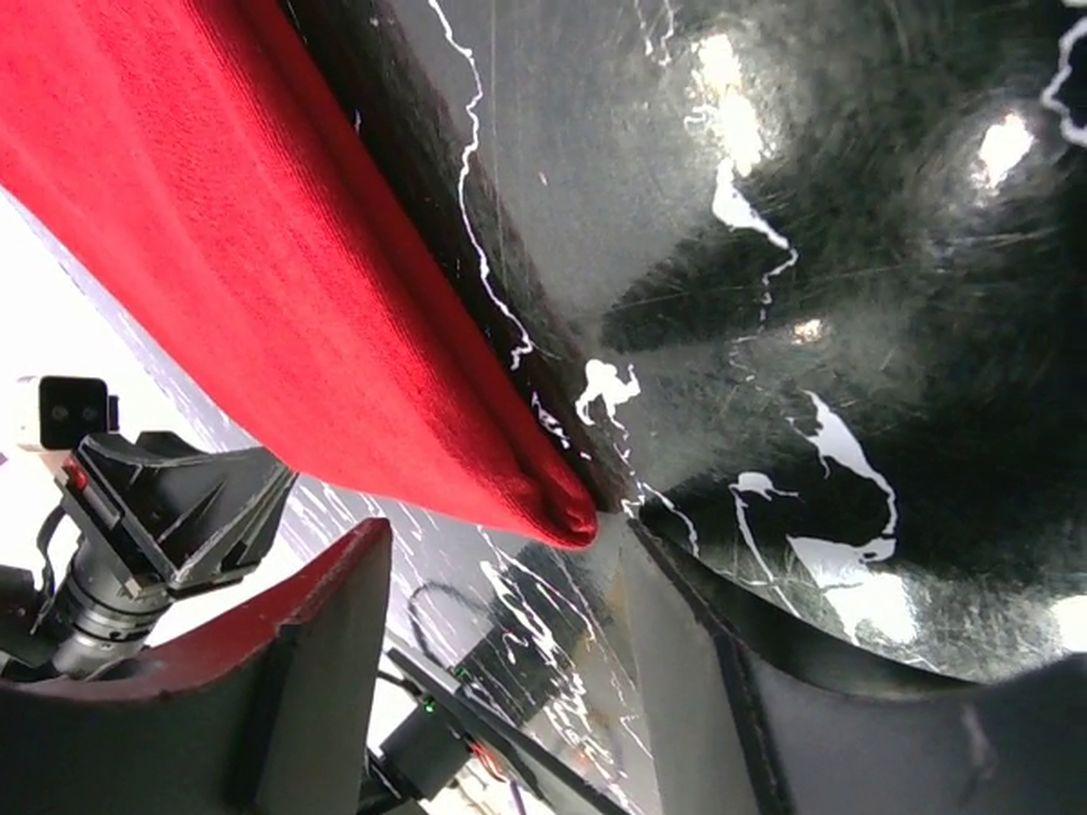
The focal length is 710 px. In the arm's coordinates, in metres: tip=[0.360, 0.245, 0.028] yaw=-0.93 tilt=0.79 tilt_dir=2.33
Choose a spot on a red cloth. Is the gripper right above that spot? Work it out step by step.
Red cloth: pixel (173, 135)
Spot straight below the gripper: (530, 513)
Error right in the image ~ -0.100 m
Error up in the image ~ 0.048 m
Image right, in the arm's axes = (cos(yaw), sin(yaw)) = (cos(-0.93), sin(-0.93)) = (0.598, -0.802)
Image up, in the arm's axes = (-sin(yaw), cos(yaw)) = (0.802, 0.598)
Move = error right * image right + error up * image up = -0.100 * (0.598, -0.802) + 0.048 * (0.802, 0.598) = (-0.021, 0.109) m
Target = tip + move = (0.360, 0.245) + (-0.021, 0.109) = (0.339, 0.354) m
Length of the move = sqrt((-0.021)**2 + 0.109**2) = 0.111 m
Lined up (within 0.02 m)? 0.111 >= 0.02, so no
